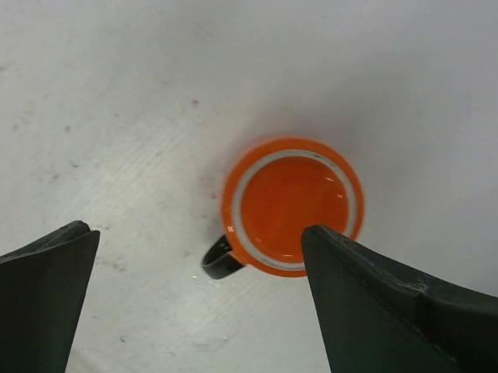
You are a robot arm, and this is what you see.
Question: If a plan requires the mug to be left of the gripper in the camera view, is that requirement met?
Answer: no

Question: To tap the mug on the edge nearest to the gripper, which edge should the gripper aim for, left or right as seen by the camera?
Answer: left

